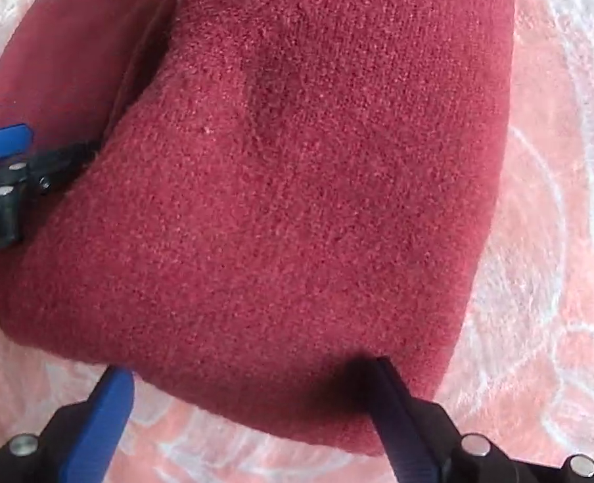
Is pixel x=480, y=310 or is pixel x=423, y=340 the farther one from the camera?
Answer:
pixel x=480, y=310
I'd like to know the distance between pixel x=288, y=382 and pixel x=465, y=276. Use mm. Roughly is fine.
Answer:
65
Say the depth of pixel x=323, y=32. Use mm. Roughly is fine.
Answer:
108
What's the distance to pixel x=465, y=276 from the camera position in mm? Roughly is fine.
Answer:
122
